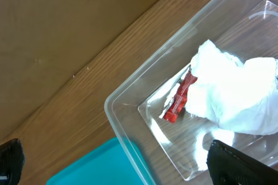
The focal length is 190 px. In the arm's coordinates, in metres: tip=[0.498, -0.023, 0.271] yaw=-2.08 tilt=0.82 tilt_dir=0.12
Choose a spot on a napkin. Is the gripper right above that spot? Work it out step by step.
Napkin: at (240, 100)
Spot straight below the gripper: (204, 128)
Error right in the image: about 0.058 m
Error up in the image: about 0.040 m
Image right, in the arm's axes = (cos(yaw), sin(yaw)) = (cos(-2.08), sin(-2.08)) = (-0.487, -0.873)
Image up, in the arm's axes = (-sin(yaw), cos(yaw)) = (0.873, -0.487)
Move = error right * image right + error up * image up = 0.058 * (-0.487, -0.873) + 0.040 * (0.873, -0.487) = (0.007, -0.070) m
New position = tip + move = (0.498, -0.023) + (0.007, -0.070) = (0.505, -0.093) m
Length of the move = sqrt(0.007^2 + (-0.070)^2) = 0.070 m
Lined up (within 0.02 m)? 0.070 >= 0.02, so no
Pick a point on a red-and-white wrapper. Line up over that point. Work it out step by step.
Red-and-white wrapper: at (178, 95)
Spot straight below the gripper: (204, 128)
Error right in the image: about -0.031 m
Error up in the image: about 0.055 m
Image right, in the arm's axes = (cos(yaw), sin(yaw)) = (cos(-2.08), sin(-2.08)) = (-0.487, -0.873)
Image up, in the arm's axes = (-sin(yaw), cos(yaw)) = (0.873, -0.487)
Move = error right * image right + error up * image up = -0.031 * (-0.487, -0.873) + 0.055 * (0.873, -0.487) = (0.063, 0.000) m
New position = tip + move = (0.498, -0.023) + (0.063, 0.000) = (0.561, -0.023) m
Length of the move = sqrt(0.063^2 + 0.000^2) = 0.063 m
Lined up before moving (within 0.02 m)? 0.063 >= 0.02, so no
